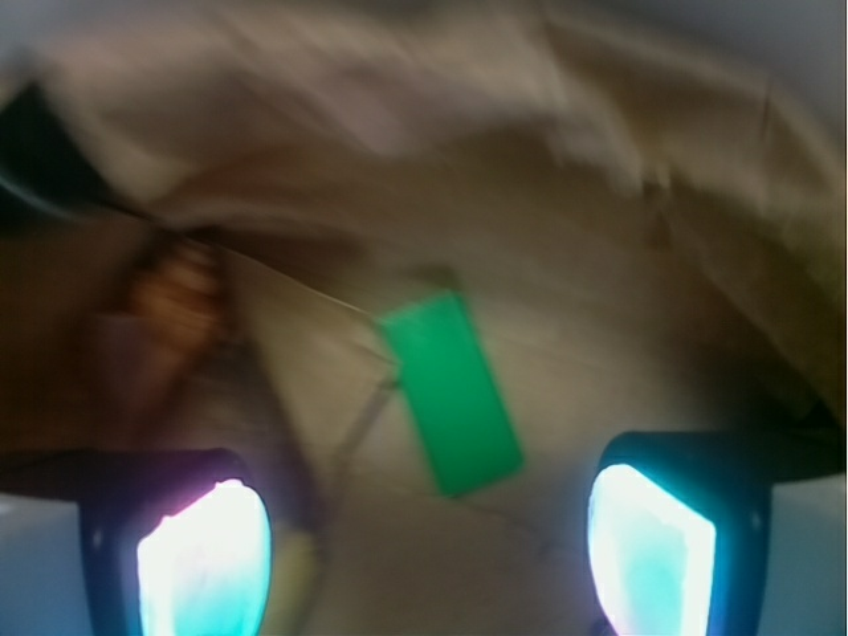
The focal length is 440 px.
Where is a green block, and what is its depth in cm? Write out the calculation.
Position in the image: (478, 443)
Opposite edges: (419, 304), (485, 484)
Span in the image = √((485 - 419)² + (484 - 304)²) = 192 px
Actual span ≈ 6.4 cm
Distance = focal length × actual span / span in the image = 440 × 6.4 / 192 = 14.7 cm
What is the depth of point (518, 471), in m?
0.147
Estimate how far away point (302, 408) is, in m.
0.148
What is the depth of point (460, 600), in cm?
14.5
